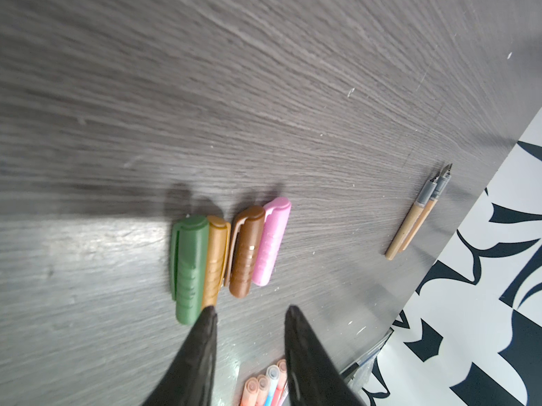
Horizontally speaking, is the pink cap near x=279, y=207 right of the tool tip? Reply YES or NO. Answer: YES
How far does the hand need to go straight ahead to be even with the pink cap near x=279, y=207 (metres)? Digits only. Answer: 0.05
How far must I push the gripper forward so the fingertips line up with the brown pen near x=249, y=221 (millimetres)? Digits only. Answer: 42
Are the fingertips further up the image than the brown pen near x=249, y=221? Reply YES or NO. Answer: NO
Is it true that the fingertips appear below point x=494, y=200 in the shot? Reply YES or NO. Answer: YES
